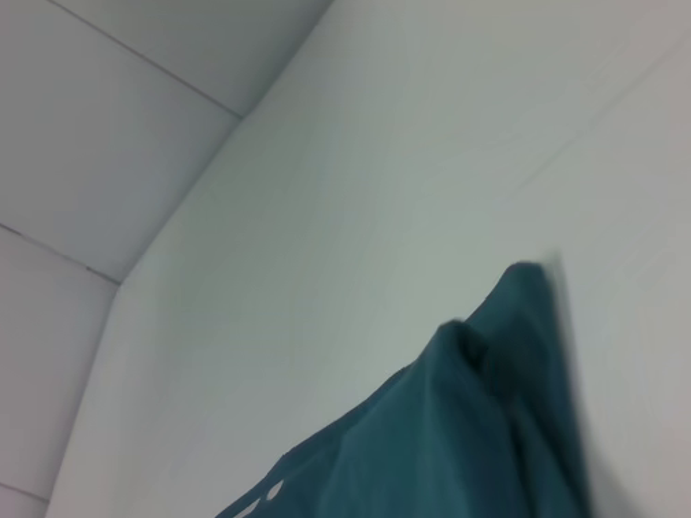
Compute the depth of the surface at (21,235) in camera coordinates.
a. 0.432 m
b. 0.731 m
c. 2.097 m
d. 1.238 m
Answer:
d. 1.238 m
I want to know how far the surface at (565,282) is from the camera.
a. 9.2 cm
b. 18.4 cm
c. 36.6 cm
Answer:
c. 36.6 cm
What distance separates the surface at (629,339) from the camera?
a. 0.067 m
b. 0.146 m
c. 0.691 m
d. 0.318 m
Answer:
d. 0.318 m
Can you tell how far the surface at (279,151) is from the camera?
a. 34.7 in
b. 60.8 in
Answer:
a. 34.7 in
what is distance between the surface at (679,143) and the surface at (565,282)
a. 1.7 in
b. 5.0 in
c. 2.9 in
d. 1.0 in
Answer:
c. 2.9 in
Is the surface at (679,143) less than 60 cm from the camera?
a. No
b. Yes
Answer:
b. Yes
